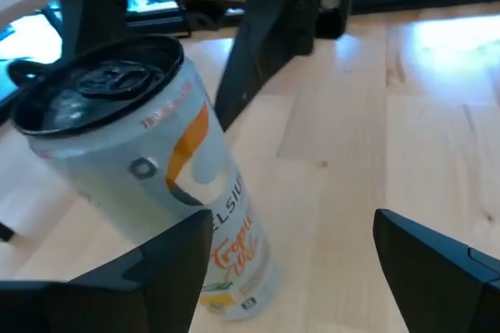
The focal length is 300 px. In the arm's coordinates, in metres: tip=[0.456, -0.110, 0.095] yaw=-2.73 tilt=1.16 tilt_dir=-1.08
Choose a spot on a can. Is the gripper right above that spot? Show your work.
Can: at (114, 117)
Where the gripper would land: (308, 321)
Offset right in the image ≈ -0.041 m
Offset up in the image ≈ 0.003 m
Image right, in the arm's axes = (cos(yaw), sin(yaw)) = (cos(-2.73), sin(-2.73)) = (-0.916, -0.400)
Image up, in the arm's axes = (-sin(yaw), cos(yaw)) = (0.400, -0.916)
Move = offset right × image right + offset up × image up = -0.041 × (-0.916, -0.400) + 0.003 × (0.400, -0.916) = (0.039, 0.014) m
New position = tip + move = (0.456, -0.110) + (0.039, 0.014) = (0.495, -0.096) m
Length of the move = √(0.039² + 0.014²) = 0.041 m
Lined up (within 0.02 m)? 0.041 ≥ 0.02, so no
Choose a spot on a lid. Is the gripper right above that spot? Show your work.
Lid: at (93, 88)
Where the gripper would land: (308, 321)
Offset right in the image ≈ -0.054 m
Offset up in the image ≈ 0.018 m
Image right, in the arm's axes = (cos(yaw), sin(yaw)) = (cos(-2.73), sin(-2.73)) = (-0.916, -0.400)
Image up, in the arm's axes = (-sin(yaw), cos(yaw)) = (0.400, -0.916)
Move = offset right × image right + offset up × image up = -0.054 × (-0.916, -0.400) + 0.018 × (0.400, -0.916) = (0.057, 0.005) m
New position = tip + move = (0.456, -0.110) + (0.057, 0.005) = (0.513, -0.105) m
Length of the move = √(0.057² + 0.005²) = 0.057 m
Lined up (within 0.02 m)? 0.057 ≥ 0.02, so no
